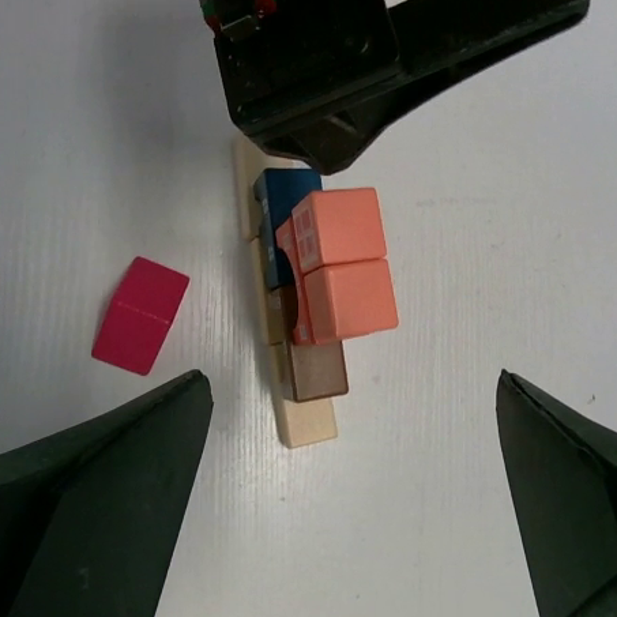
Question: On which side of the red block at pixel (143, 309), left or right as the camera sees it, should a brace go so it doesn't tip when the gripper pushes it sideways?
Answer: left

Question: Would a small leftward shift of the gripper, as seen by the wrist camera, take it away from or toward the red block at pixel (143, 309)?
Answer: toward

